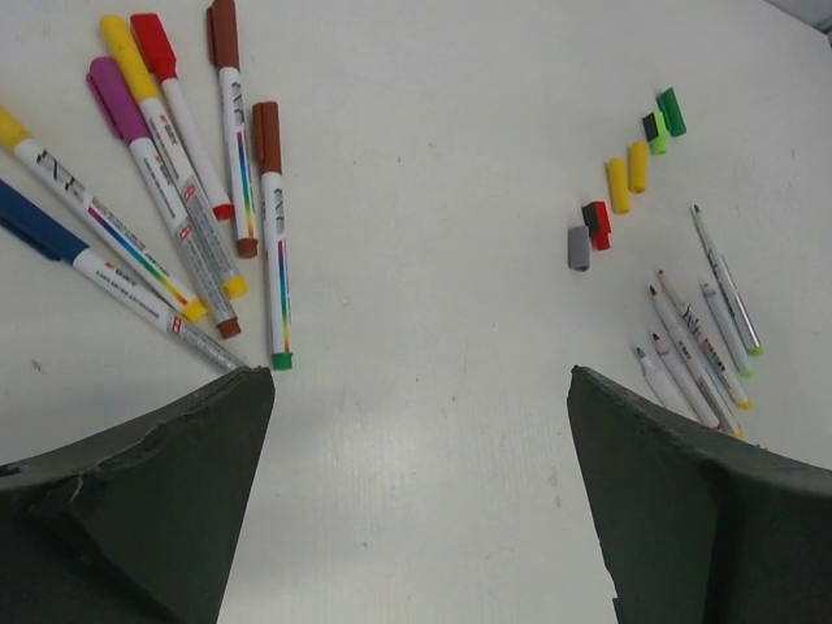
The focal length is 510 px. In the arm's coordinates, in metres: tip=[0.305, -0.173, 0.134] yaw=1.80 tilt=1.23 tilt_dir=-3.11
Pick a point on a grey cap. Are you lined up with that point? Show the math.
Grey cap: pixel (579, 234)
Spot straight below the gripper: (305, 415)
Offset right in the picture ≈ 0.179 m
Offset up in the picture ≈ 0.133 m
Picture right, in the arm's axes = (cos(yaw), sin(yaw)) = (cos(1.80), sin(1.80)) = (-0.227, 0.974)
Picture up, in the arm's axes = (-sin(yaw), cos(yaw)) = (-0.974, -0.227)
Move = offset right · picture right + offset up · picture up = 0.179 · (-0.227, 0.974) + 0.133 · (-0.974, -0.227) = (-0.170, 0.144) m
New position = tip + move = (0.305, -0.173) + (-0.170, 0.144) = (0.135, -0.029) m
Length of the move = √((-0.170)² + 0.144²) = 0.223 m
Lined up (within 0.02 m)? 0.223 ≥ 0.02, so no
